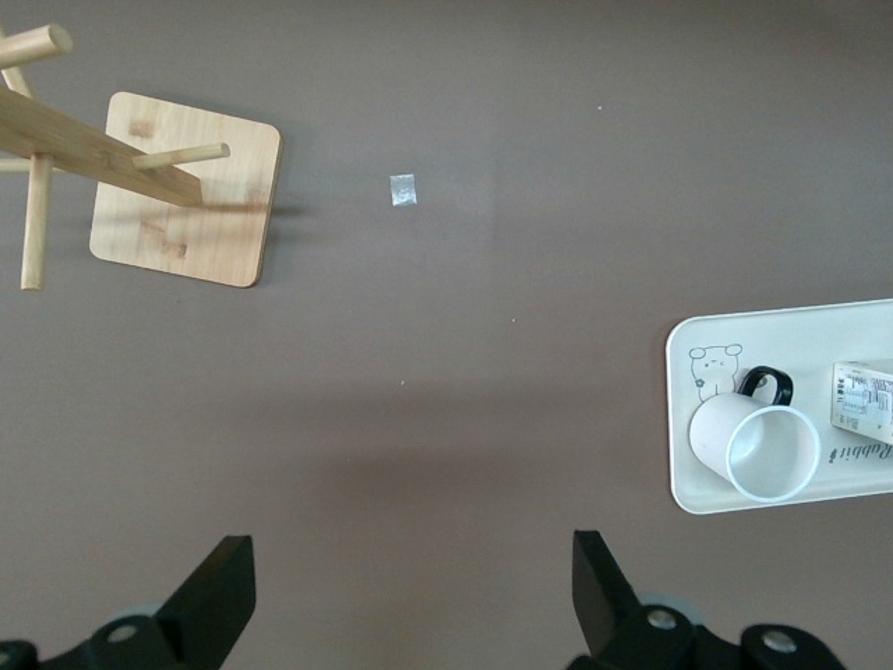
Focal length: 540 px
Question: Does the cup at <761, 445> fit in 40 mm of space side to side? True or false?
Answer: False

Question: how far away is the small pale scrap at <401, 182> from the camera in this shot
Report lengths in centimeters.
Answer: 53.7 cm

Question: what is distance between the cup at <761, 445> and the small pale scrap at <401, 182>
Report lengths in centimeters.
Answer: 48.1 cm

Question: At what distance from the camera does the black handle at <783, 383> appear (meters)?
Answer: 0.526 m

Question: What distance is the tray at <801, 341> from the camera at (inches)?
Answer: 23.0 in

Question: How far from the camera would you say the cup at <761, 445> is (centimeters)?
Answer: 59.2 cm

